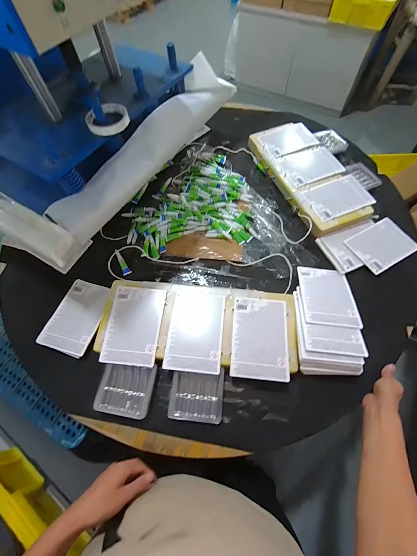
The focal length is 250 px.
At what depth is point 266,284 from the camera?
614 mm

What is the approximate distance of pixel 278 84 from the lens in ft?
7.271

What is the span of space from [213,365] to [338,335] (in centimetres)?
26.2

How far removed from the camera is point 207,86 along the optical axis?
0.681 metres

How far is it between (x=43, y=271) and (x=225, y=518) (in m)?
0.643

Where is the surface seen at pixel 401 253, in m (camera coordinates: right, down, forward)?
(0.490, -0.062, 0.624)

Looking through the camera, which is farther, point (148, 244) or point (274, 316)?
point (148, 244)

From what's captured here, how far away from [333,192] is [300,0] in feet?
6.616

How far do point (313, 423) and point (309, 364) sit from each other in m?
0.131

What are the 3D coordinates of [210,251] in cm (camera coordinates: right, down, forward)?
(0.5, -7.2, 65.3)

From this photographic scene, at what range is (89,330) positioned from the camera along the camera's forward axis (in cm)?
55.7

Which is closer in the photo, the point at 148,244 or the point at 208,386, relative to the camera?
the point at 208,386

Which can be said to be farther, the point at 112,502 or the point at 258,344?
the point at 258,344

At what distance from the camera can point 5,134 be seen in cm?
54.1

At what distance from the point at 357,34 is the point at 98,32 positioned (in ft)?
6.791

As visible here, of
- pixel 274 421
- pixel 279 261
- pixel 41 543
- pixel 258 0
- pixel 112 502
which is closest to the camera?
pixel 41 543

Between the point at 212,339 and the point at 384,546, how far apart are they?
0.358 metres

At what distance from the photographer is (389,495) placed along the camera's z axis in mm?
332

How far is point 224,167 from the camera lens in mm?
783

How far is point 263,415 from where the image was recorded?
49.3 cm

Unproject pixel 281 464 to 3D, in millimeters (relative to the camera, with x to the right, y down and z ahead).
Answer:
(310, 793, 1041)

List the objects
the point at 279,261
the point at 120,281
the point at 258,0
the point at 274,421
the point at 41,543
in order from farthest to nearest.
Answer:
1. the point at 258,0
2. the point at 279,261
3. the point at 120,281
4. the point at 274,421
5. the point at 41,543

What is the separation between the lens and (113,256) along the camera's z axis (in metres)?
0.638
